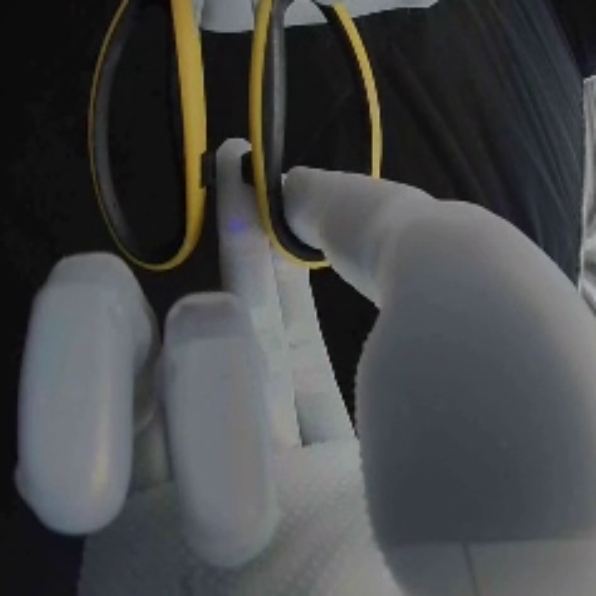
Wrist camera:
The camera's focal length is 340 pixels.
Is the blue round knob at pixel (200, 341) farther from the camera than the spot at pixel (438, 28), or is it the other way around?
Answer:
No blue round knob visible
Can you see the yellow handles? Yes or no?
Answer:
Yes
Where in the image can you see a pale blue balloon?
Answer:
No pale blue balloon in this image
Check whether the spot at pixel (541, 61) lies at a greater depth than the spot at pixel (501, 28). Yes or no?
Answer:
Yes
